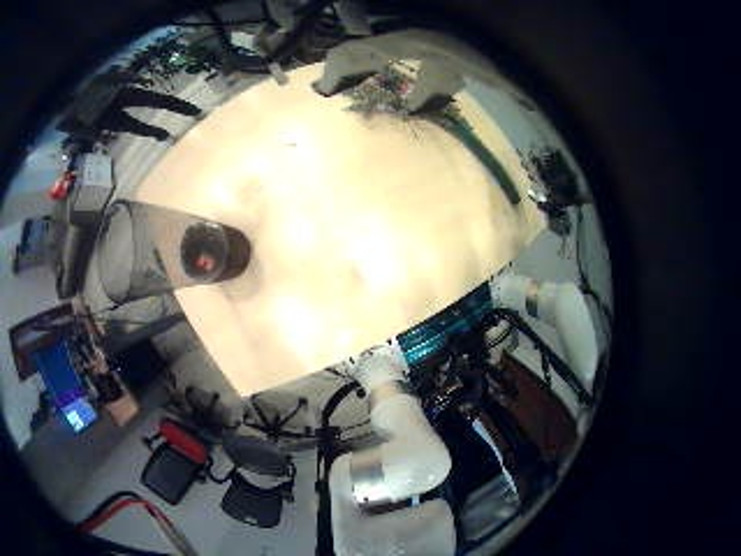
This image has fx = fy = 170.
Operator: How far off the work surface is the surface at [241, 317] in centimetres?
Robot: ~0.0 cm.
